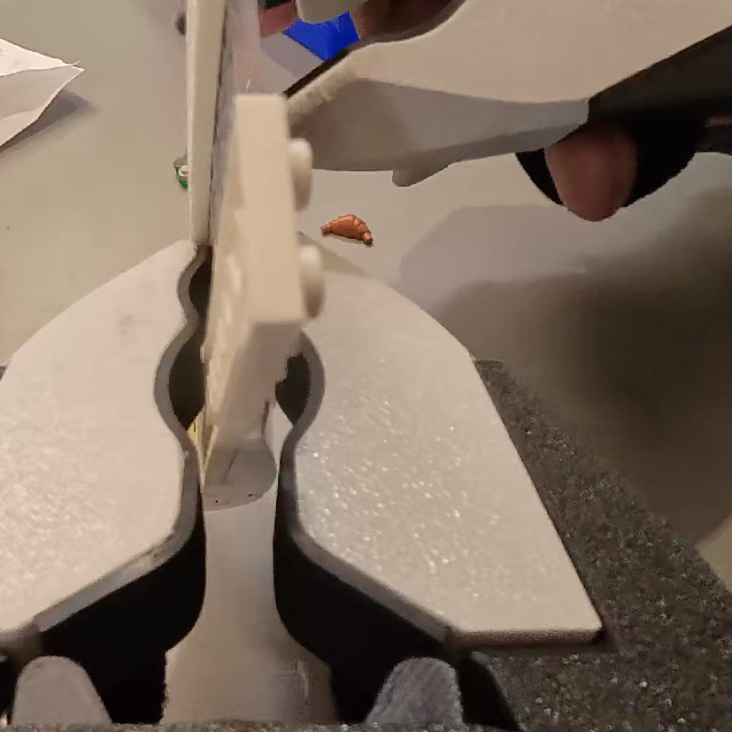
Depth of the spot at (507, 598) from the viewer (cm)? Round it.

7 centimetres

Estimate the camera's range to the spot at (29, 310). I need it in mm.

253 millimetres

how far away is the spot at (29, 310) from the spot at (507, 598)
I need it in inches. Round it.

9 inches

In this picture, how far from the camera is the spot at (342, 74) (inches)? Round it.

4 inches

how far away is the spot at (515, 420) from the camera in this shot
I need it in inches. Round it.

4 inches

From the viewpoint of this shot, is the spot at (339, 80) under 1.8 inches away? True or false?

false

